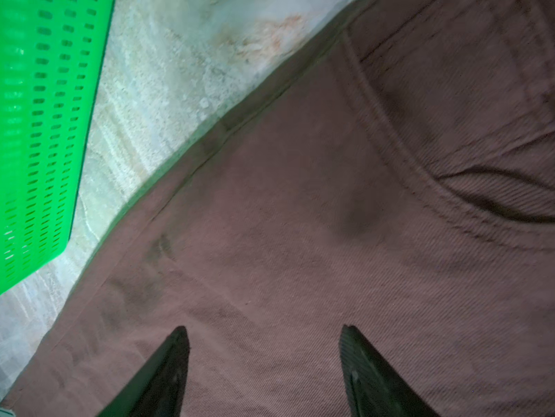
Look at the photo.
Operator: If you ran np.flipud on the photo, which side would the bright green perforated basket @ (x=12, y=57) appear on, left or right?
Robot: Left.
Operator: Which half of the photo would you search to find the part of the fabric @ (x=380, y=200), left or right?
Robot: Right.
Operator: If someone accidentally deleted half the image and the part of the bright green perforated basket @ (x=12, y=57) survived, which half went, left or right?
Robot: Right.
